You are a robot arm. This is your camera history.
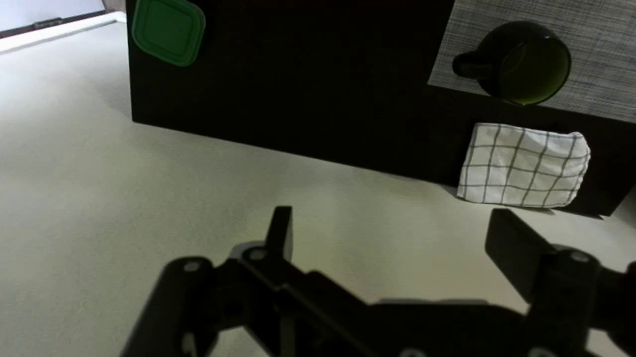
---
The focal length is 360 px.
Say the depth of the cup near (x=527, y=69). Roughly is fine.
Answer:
482 mm
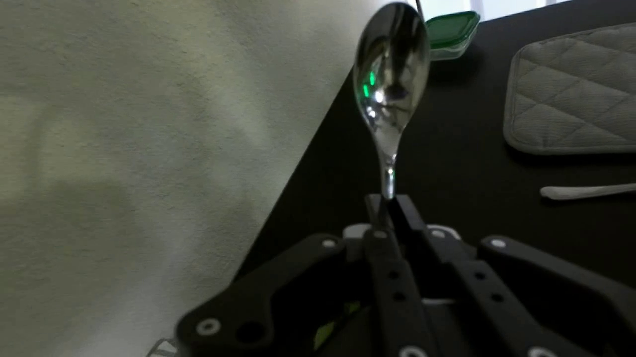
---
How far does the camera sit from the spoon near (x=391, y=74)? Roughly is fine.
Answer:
165 mm
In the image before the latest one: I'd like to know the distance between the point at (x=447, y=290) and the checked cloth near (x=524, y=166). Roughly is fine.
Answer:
313 mm
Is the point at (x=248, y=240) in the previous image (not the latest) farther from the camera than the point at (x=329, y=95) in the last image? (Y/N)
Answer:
N
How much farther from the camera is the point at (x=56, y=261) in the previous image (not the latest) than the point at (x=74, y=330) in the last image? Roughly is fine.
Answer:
92 mm
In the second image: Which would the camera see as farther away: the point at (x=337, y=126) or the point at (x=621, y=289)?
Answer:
the point at (x=337, y=126)
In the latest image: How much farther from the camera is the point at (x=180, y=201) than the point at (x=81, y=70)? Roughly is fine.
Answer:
72 mm
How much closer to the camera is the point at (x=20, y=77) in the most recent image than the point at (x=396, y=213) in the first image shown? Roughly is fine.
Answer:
312 mm
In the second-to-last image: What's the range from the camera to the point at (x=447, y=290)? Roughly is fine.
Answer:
440 mm
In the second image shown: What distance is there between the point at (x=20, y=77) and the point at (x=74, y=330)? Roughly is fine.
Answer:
187 mm
